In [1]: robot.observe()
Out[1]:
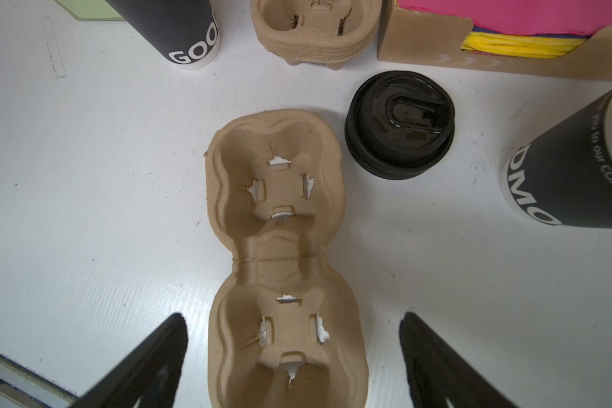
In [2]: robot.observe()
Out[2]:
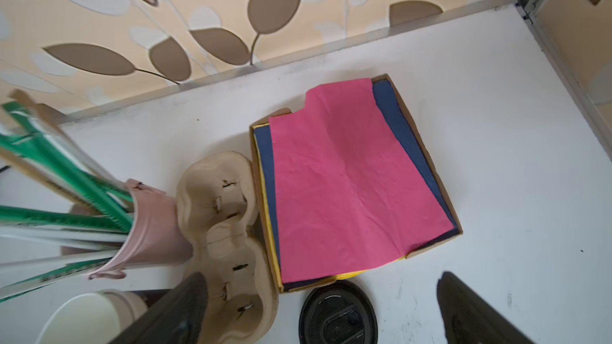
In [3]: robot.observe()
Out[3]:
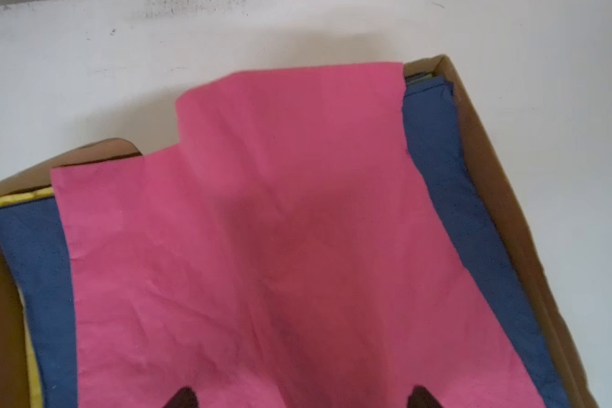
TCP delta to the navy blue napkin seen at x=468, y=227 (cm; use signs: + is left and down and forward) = -7.5, -2.7, 6.4
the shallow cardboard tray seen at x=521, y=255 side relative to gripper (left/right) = right
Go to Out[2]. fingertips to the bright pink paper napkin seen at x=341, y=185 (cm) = 18.6
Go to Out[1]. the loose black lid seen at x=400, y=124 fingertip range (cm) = 16.9
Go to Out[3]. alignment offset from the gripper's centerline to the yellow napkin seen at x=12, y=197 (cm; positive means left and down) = 11.4, -4.5
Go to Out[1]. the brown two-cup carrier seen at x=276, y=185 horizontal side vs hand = left
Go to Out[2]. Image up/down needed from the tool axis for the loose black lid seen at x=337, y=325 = down
